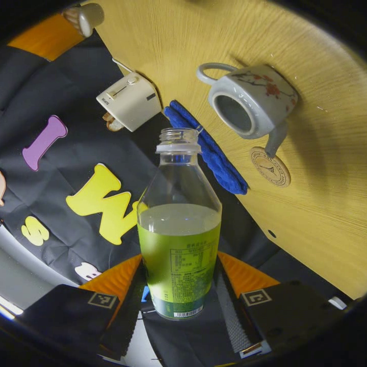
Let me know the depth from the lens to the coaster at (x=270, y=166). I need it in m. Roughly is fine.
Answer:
0.32m
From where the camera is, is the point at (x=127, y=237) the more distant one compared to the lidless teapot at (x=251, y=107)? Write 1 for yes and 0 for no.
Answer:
1
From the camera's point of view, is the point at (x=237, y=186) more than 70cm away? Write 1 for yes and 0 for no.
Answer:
0
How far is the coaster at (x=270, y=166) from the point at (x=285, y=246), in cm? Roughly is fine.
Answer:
55cm
